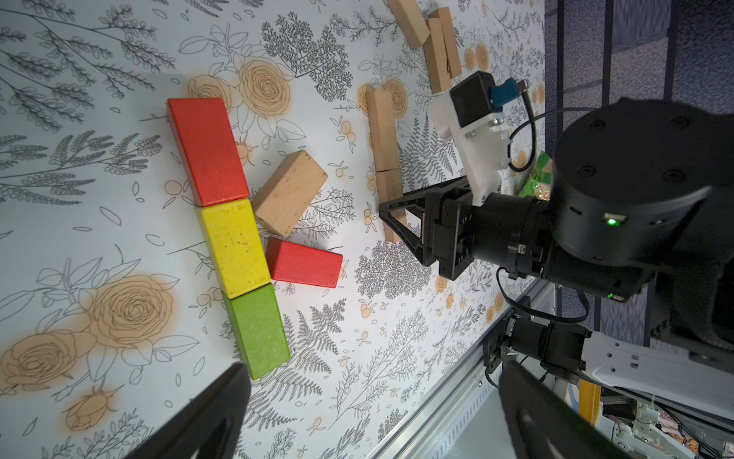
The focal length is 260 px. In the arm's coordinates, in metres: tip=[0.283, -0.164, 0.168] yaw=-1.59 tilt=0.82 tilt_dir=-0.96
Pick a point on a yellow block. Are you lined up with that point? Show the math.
Yellow block: pixel (234, 247)
Going straight down, the gripper lands at: (262, 300)
Gap right in the image ≈ -0.019 m
Gap up in the image ≈ 0.037 m
Image right, in the arm's axes = (cos(yaw), sin(yaw)) = (cos(-1.59), sin(-1.59)) = (-0.019, -1.000)
Image up, in the arm's axes = (-sin(yaw), cos(yaw)) = (1.000, -0.019)
Move = gap right × image right + gap up × image up = -0.019 × (-0.019, -1.000) + 0.037 × (1.000, -0.019) = (0.037, 0.018) m
Goal = tip + move = (0.283, -0.164) + (0.037, 0.018) = (0.320, -0.146) m
Length of the move = √(0.037² + 0.018²) = 0.041 m
Lined up (within 0.02 m)? 0.041 ≥ 0.02, so no
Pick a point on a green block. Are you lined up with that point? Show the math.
Green block: pixel (260, 330)
Going straight down, the gripper lands at: (262, 300)
Gap right in the image ≈ -0.002 m
Gap up in the image ≈ -0.021 m
Image right, in the arm's axes = (cos(yaw), sin(yaw)) = (cos(-1.59), sin(-1.59)) = (-0.019, -1.000)
Image up, in the arm's axes = (-sin(yaw), cos(yaw)) = (1.000, -0.019)
Move = gap right × image right + gap up × image up = -0.002 × (-0.019, -1.000) + (-0.021) × (1.000, -0.019) = (-0.021, 0.002) m
Goal = tip + move = (0.283, -0.164) + (-0.021, 0.002) = (0.262, -0.162) m
Length of the move = √((-0.021)² + 0.002²) = 0.021 m
Lined up (within 0.02 m)? 0.021 ≥ 0.02, so no
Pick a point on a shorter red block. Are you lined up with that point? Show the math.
Shorter red block: pixel (304, 264)
Going straight down, the gripper lands at: (262, 300)
Gap right in the image ≈ 0.032 m
Gap up in the image ≈ 0.021 m
Image right, in the arm's axes = (cos(yaw), sin(yaw)) = (cos(-1.59), sin(-1.59)) = (-0.019, -1.000)
Image up, in the arm's axes = (-sin(yaw), cos(yaw)) = (1.000, -0.019)
Move = gap right × image right + gap up × image up = 0.032 × (-0.019, -1.000) + 0.021 × (1.000, -0.019) = (0.020, -0.032) m
Goal = tip + move = (0.283, -0.164) + (0.020, -0.032) = (0.303, -0.196) m
Length of the move = √(0.020² + (-0.032)²) = 0.038 m
Lined up (within 0.02 m)? 0.038 ≥ 0.02, so no
